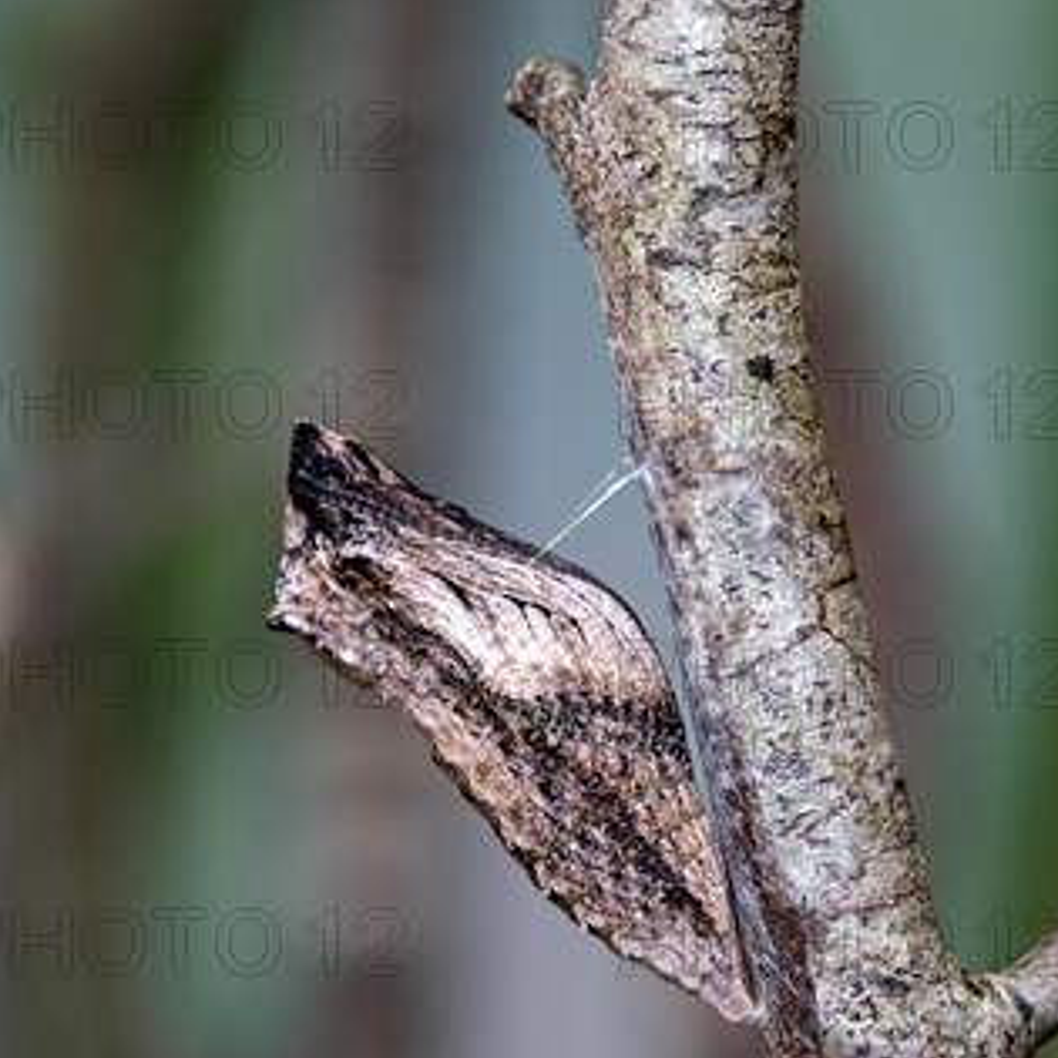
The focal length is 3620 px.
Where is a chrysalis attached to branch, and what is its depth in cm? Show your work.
Position in the image: (518, 700)
Edge pixels: (297, 431), (747, 1016)
Apparent size = sqrt((747 - 297)^2 + (1016 - 431)^2) = 738 px
Physical size: about 3.0 cm
Depth = focal length * physical size / apparent size = 3620 * 3.0 / 738 = 14.7 cm
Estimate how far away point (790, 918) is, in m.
0.144
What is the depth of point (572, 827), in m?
0.146
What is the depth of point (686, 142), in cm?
14.3
